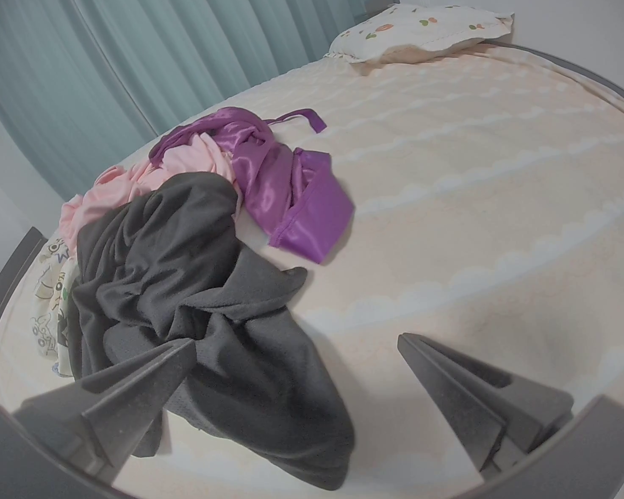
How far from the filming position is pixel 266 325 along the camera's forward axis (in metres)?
0.117

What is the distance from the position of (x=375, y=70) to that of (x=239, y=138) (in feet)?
1.330

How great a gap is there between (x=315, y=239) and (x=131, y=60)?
71.21 inches

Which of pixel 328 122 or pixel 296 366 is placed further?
pixel 328 122

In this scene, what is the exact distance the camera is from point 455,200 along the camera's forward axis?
13.8 cm

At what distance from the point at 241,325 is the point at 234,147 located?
169 mm

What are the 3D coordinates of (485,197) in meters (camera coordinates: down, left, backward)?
(-0.034, -0.123, -0.131)

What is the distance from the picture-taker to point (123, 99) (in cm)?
99.9

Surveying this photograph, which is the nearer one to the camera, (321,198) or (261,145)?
(321,198)

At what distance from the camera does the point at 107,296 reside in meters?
0.119

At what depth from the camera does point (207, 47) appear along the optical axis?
0.903 meters

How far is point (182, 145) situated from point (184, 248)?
0.152 metres

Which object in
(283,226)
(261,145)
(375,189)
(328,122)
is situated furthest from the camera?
(328,122)

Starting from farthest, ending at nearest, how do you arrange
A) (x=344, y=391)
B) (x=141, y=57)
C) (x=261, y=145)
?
(x=141, y=57), (x=261, y=145), (x=344, y=391)

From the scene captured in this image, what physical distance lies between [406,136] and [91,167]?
2.463 meters

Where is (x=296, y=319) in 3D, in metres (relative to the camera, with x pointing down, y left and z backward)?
(0.040, 0.008, -0.124)

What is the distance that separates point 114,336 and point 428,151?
0.287m

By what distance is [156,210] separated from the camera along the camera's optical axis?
0.129m

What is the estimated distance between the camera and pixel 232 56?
98.1 centimetres

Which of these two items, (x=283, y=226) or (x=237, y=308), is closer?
(x=237, y=308)

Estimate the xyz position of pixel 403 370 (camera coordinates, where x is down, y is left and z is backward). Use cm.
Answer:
(5.5, -4.3, -9.2)

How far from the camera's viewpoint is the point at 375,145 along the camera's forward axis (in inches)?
8.09

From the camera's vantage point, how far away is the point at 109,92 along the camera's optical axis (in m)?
0.925
